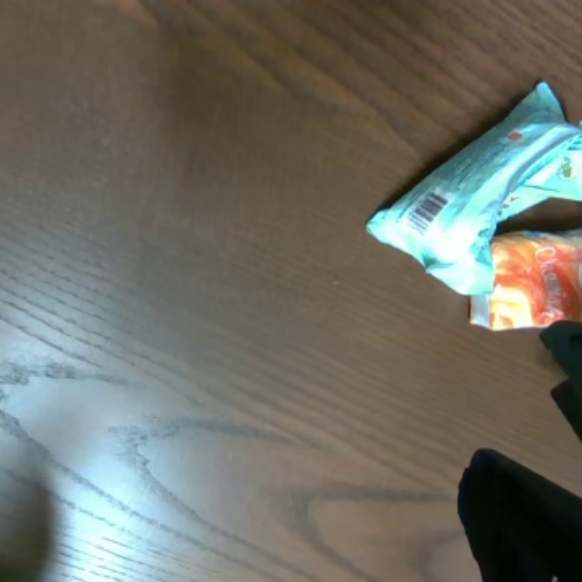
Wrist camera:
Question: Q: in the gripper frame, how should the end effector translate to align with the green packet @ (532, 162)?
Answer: 159 mm right; 16 mm up

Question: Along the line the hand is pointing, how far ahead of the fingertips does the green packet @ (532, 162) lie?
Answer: 193 mm

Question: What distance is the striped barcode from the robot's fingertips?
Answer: 231 mm

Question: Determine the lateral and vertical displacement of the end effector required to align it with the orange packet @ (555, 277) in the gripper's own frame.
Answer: 189 mm right; 48 mm down

